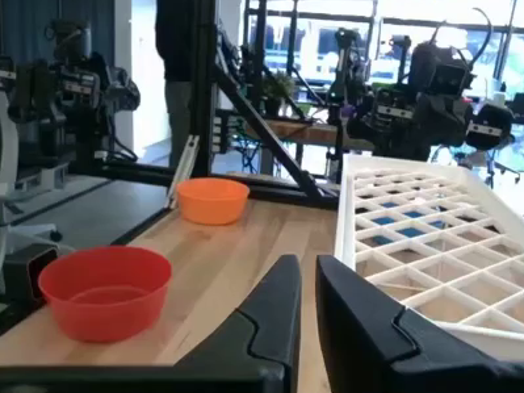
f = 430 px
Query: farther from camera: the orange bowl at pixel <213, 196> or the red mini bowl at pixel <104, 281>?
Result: The orange bowl is farther.
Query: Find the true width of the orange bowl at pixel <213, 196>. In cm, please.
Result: About 10.4 centimetres, judging by the image.
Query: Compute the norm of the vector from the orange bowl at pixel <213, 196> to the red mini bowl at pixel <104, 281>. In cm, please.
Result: Around 29.4 centimetres, point to point.
